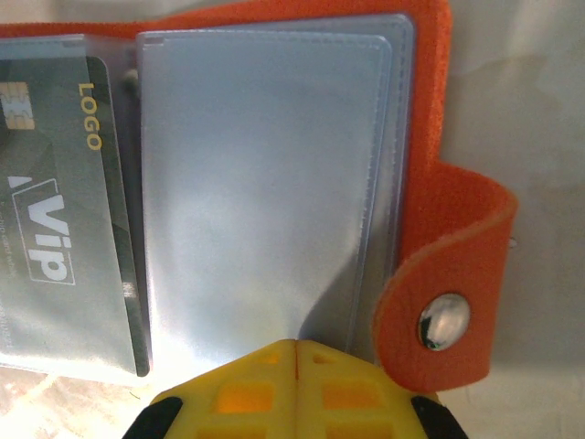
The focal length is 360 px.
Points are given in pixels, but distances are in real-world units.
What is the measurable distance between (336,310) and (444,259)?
3.1 cm

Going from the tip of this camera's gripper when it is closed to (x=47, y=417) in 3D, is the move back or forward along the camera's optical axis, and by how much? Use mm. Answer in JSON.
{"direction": "forward", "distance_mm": 79}

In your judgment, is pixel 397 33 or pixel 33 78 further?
pixel 33 78

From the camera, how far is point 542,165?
63mm

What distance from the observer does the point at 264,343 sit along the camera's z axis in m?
0.091

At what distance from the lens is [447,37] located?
6.2 centimetres

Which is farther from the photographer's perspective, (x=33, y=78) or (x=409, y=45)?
(x=33, y=78)

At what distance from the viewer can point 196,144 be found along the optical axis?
0.079m

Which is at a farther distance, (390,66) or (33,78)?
(33,78)

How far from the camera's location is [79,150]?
8.7 centimetres

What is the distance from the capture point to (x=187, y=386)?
6.8 cm

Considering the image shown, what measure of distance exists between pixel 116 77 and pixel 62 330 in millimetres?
74

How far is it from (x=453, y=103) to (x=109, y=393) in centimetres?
15.8

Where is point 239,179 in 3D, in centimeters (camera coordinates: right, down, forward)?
(-1.2, -0.9, 7.8)

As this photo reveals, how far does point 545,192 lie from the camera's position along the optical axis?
64 mm

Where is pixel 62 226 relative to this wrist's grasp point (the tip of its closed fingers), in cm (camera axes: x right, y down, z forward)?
(-6.1, -3.5, 0.0)

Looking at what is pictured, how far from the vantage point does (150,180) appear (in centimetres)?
8.5

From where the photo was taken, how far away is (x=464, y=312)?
2.44 inches

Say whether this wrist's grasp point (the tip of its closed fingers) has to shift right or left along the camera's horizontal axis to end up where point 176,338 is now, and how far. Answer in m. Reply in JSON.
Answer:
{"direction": "left", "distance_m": 0.032}

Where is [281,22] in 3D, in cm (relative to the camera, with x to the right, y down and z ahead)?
(-0.2, -3.9, 6.9)

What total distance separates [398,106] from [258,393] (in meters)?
0.061

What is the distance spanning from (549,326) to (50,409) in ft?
0.671

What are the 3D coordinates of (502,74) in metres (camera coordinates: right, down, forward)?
(0.037, -0.026, 0.062)

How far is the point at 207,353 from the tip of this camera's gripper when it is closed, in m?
0.023

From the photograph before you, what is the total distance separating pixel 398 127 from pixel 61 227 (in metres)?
0.087
